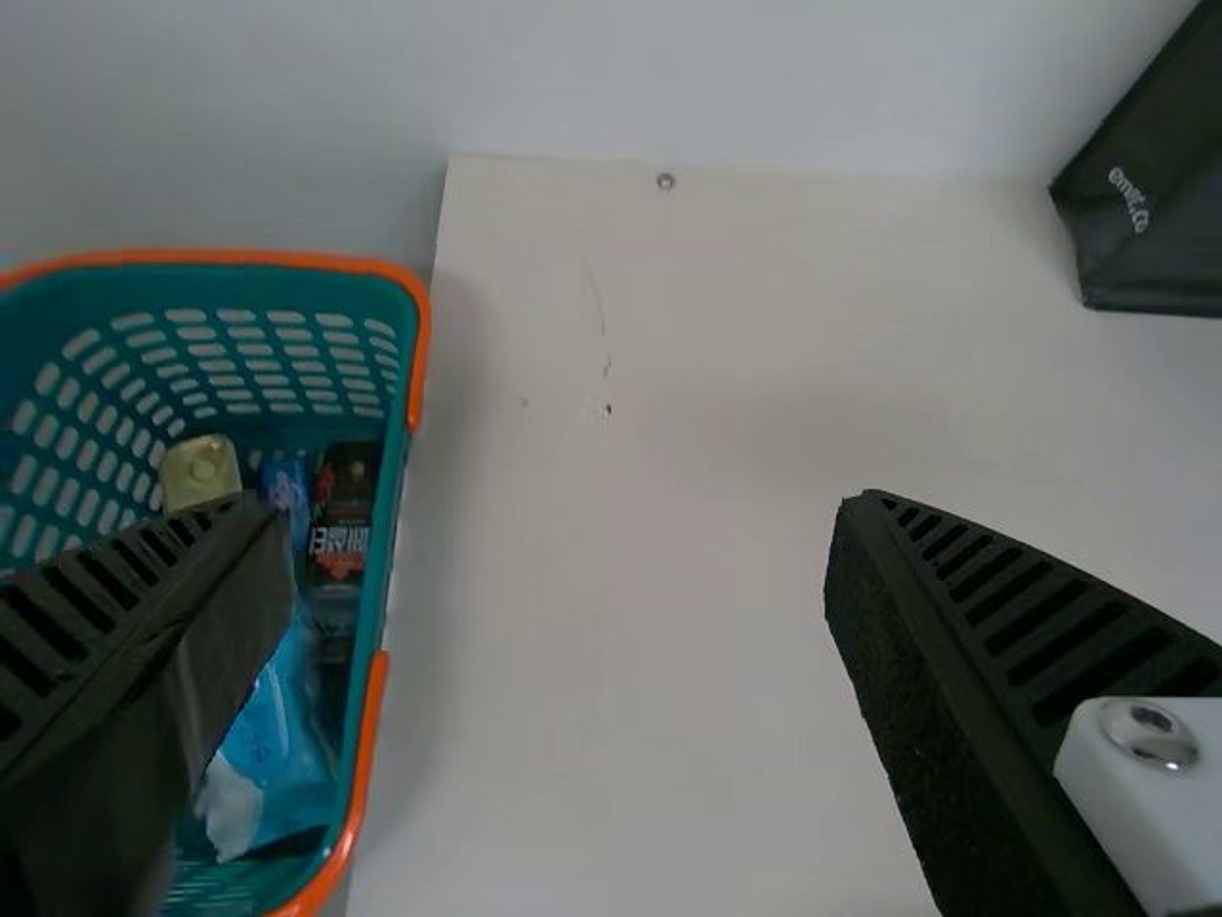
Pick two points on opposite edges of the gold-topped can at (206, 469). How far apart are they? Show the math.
Real size ≈ 5.6 cm
Edges: (160, 484), (235, 460)
Size in pixels = √((235 − 160)² + (484 − 460)²) = 79 px
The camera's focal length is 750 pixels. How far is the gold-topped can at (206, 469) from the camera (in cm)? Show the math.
Distance from the camera = focal length × real size / size in pixels = 750 × 5.6 / 79 = 53.2 cm
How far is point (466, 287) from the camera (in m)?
0.529
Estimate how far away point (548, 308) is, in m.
0.524
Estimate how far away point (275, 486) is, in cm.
57.6
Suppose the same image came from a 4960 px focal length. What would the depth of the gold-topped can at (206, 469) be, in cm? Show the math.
Distance from the camera = focal length × real size / size in pixels = 4960 × 5.6 / 79 = 351.6 cm
